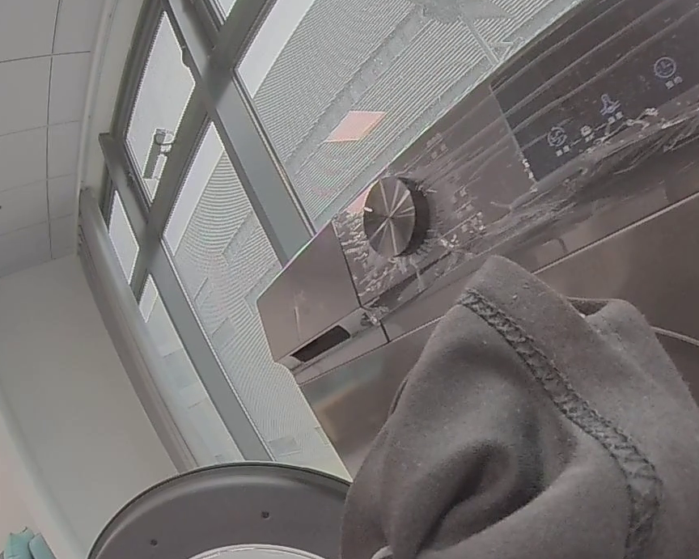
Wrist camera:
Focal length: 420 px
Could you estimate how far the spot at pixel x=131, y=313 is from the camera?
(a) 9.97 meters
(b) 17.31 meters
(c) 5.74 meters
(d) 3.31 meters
d
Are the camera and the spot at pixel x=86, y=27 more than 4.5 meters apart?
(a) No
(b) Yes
a
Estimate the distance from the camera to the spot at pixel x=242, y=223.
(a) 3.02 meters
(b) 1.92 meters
b
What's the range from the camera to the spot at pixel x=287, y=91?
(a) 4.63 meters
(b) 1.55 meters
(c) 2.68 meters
b
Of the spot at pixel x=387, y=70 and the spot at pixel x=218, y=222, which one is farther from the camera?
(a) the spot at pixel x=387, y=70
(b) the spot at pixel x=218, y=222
b
